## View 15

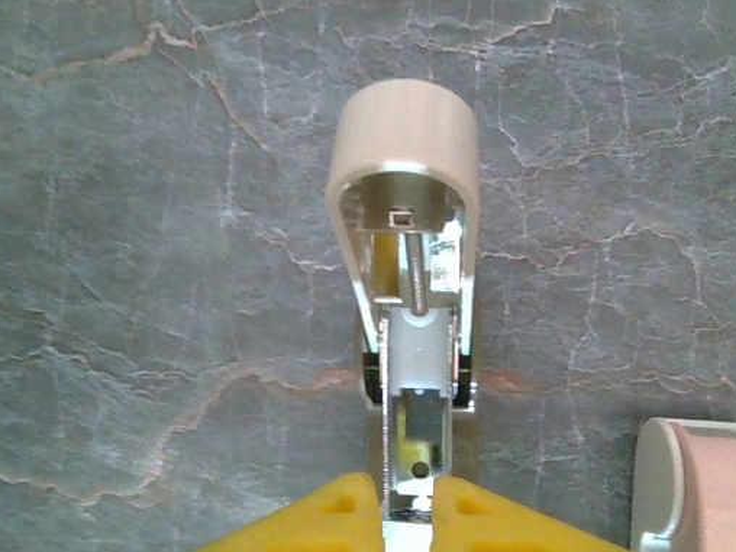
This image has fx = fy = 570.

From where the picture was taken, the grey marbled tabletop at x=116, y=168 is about one hundred fifty-nine millimetres away.
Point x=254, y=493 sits one hundred forty-nine millimetres from the camera.
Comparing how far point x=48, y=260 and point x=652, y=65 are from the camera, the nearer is point x=652, y=65.
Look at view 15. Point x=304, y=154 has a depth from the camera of one hundred fifty-one millimetres.
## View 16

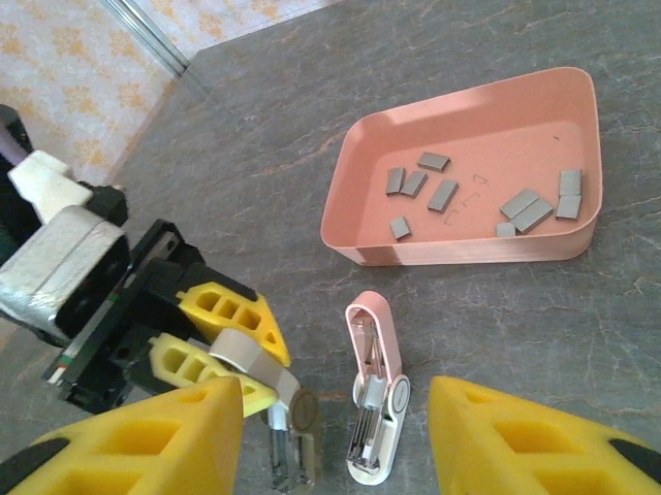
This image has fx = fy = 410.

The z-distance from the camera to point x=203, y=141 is five hundred eighty-two millimetres.
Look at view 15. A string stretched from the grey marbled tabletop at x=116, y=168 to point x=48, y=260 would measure thirty-one millimetres.
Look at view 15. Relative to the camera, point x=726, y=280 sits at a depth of one hundred thirty-three millimetres.
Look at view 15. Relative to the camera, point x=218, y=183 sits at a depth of one hundred fifty-four millimetres.
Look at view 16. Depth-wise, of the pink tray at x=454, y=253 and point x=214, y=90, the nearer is the pink tray at x=454, y=253.
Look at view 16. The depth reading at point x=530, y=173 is two hundred eighty-seven millimetres.
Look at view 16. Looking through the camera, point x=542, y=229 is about two hundred sixty-two millimetres away.
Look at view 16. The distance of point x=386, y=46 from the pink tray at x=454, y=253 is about three hundred ten millimetres.
